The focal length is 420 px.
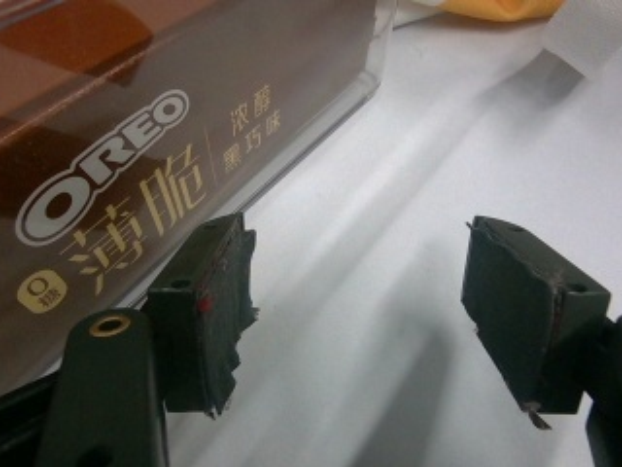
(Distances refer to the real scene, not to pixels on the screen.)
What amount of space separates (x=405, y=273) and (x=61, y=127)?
9.3 centimetres

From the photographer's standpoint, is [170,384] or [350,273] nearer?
[170,384]

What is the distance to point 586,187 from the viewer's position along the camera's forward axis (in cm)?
14.6

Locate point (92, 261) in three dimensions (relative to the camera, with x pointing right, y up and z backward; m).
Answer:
(-0.047, -0.006, -0.091)

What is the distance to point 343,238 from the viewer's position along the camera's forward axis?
0.130 m

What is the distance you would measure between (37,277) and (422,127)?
5.20 inches

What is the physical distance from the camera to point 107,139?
0.257ft

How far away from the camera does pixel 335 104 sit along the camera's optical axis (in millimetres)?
154

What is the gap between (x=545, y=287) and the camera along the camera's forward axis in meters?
0.063

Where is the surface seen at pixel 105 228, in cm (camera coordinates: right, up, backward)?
(-4.3, 0.1, -8.9)

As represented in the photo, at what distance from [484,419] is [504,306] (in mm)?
45

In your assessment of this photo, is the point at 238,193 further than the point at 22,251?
Yes

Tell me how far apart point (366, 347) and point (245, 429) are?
36 mm

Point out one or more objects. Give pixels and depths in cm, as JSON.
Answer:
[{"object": "Oreo box", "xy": [102, 166], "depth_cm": 8.0}]

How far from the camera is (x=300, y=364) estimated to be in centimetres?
10.8

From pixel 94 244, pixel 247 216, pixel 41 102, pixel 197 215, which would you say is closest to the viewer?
pixel 41 102

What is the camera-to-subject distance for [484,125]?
162 mm

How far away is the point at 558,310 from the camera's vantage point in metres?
0.062
